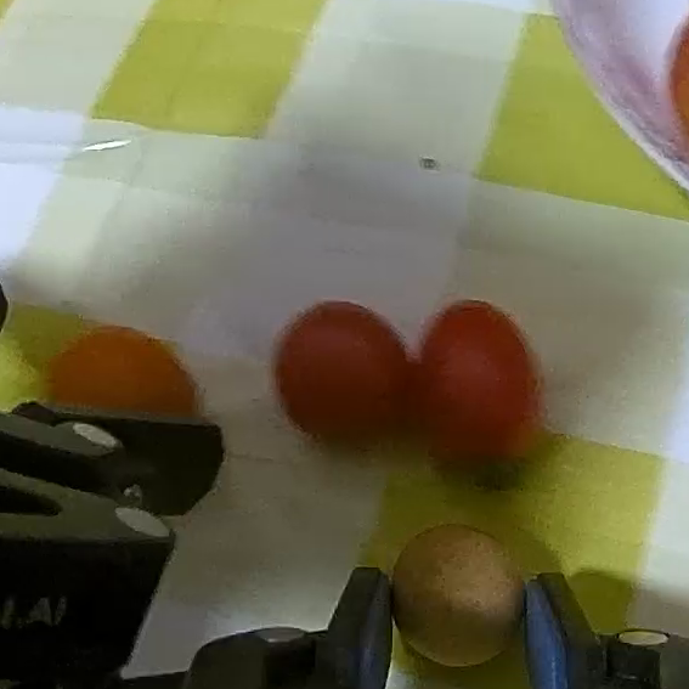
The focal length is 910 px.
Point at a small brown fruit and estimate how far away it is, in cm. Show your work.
Position in the image: (457, 594)
Endpoints: (448, 668), (462, 525)
Apparent size = sqrt((462 - 448)**2 + (668 - 525)**2) = 144 px
Real size ~ 2.3 cm
Distance from the camera = focal length * real size / apparent size = 910 * 2.3 / 144 = 14.5 cm
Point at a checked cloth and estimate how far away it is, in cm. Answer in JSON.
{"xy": [226, 51], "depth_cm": 23.3}
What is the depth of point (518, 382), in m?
0.172
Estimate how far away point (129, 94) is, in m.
0.232
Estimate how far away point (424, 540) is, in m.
0.146
